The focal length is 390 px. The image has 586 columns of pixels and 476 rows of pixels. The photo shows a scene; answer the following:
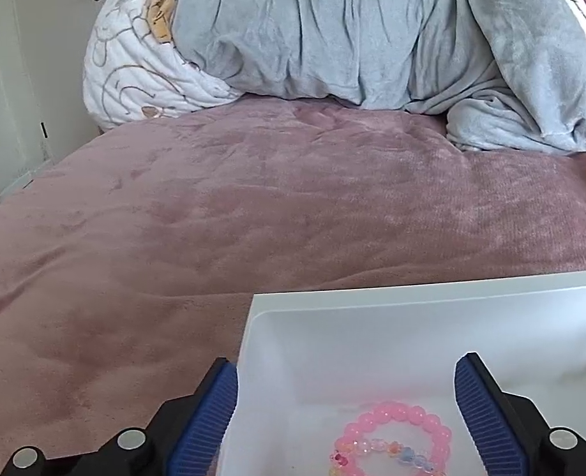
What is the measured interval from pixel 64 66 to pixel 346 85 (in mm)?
1781

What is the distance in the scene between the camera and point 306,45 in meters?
0.664

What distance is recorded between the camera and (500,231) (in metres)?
0.367

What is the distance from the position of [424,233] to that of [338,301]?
0.730ft

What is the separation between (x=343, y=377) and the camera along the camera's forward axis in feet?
0.774

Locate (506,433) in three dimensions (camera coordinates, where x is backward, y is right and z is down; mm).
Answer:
(-70, 47, 44)

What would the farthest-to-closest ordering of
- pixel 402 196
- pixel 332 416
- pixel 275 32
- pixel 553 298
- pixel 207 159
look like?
pixel 275 32 → pixel 207 159 → pixel 402 196 → pixel 332 416 → pixel 553 298

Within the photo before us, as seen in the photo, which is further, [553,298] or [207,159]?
[207,159]

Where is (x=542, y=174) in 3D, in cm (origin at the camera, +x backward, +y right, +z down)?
(-45.0, 33.4, -9.2)

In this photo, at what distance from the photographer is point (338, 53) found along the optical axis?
2.191ft

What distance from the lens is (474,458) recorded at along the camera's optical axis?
20.0cm

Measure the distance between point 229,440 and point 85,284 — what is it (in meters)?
0.301

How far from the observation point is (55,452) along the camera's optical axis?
224 millimetres

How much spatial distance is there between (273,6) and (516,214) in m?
0.561

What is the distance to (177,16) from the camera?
25.86 inches

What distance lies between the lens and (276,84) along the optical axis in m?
0.749

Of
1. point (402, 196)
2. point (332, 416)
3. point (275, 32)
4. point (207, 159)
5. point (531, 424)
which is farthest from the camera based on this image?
point (275, 32)

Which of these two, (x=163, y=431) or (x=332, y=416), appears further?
(x=332, y=416)

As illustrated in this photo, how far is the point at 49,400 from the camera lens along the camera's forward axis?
0.263 m

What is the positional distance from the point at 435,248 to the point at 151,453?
34.8cm

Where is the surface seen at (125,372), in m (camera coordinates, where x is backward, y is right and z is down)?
(-0.294, -0.143, 0.109)

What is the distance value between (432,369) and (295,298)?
0.325 feet

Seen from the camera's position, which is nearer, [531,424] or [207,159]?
[531,424]
